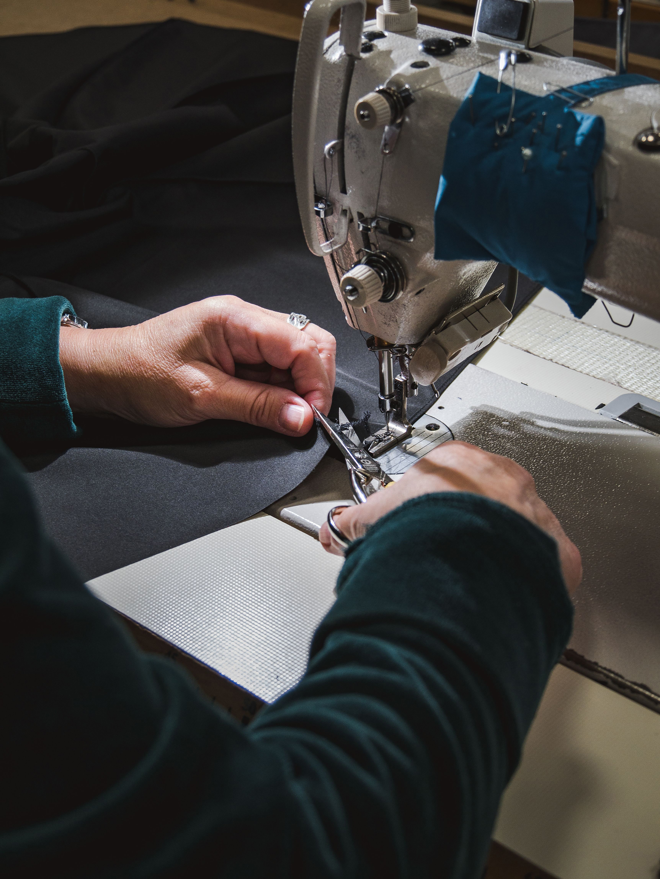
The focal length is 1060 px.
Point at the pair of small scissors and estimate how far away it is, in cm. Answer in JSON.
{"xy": [356, 468], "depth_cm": 61.6}
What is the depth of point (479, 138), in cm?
51.5
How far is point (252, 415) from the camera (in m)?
0.653
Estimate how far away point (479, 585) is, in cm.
43.2
